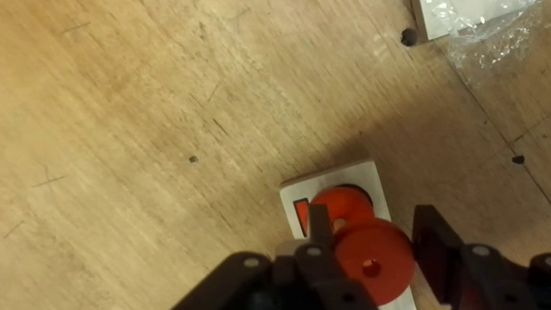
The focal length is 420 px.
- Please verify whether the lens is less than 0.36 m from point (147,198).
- Yes
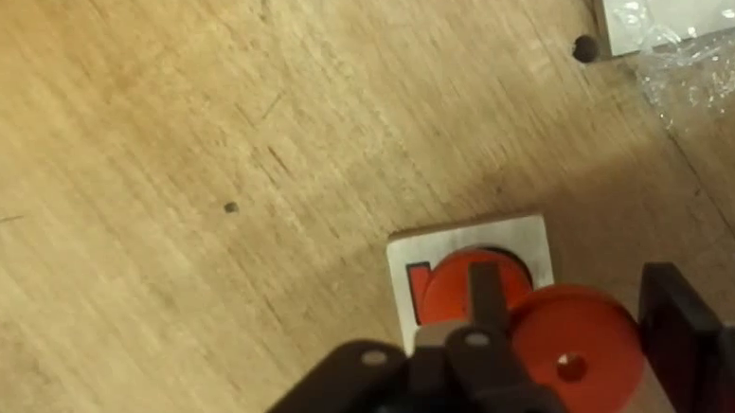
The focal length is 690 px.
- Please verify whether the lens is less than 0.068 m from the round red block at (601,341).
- No
